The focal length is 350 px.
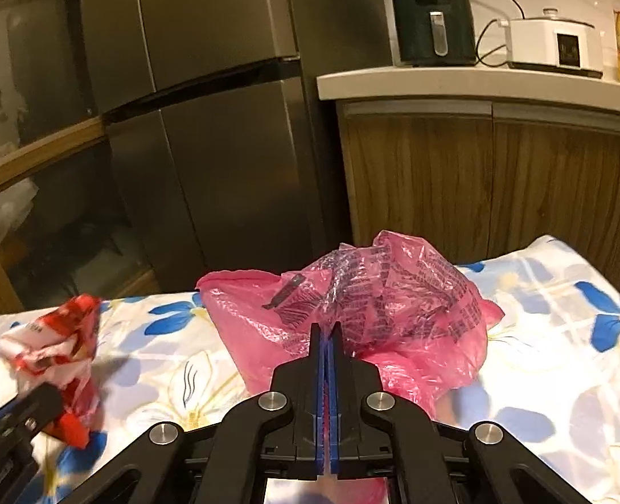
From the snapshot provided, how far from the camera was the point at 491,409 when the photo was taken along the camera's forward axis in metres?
0.17

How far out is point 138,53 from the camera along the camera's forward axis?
2.214ft

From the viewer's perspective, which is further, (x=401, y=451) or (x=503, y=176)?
(x=503, y=176)

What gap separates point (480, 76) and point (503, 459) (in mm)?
616

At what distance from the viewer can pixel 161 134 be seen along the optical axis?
772 millimetres

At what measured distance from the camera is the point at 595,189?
48.3 cm

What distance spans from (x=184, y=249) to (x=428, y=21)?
3.012ft

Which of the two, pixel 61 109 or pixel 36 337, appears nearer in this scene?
pixel 36 337

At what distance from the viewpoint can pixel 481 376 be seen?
19.0 cm

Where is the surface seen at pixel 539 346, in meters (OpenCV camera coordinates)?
(0.162, 0.068, 0.200)

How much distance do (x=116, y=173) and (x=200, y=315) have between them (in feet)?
3.05

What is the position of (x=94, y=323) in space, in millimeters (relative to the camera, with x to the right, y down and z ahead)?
(-142, 47, 192)

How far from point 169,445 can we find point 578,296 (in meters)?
0.30

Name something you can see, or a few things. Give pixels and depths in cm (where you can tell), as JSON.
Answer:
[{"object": "steel fridge", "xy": [214, 85], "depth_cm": 62.8}, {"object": "white cooker", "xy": [556, 41], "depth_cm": 53.2}, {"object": "white counter", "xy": [499, 85], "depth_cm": 48.5}, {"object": "dark air fryer", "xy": [434, 17], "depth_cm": 68.5}, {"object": "crumpled pink plastic bag", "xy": [374, 307], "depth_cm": 12.9}, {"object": "wooden glass-door cabinet", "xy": [4, 113]}]

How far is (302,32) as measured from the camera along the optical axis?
0.58m

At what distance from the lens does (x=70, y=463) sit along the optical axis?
0.15 metres

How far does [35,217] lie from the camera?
2.752 feet

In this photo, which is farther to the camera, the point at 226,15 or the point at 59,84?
the point at 59,84
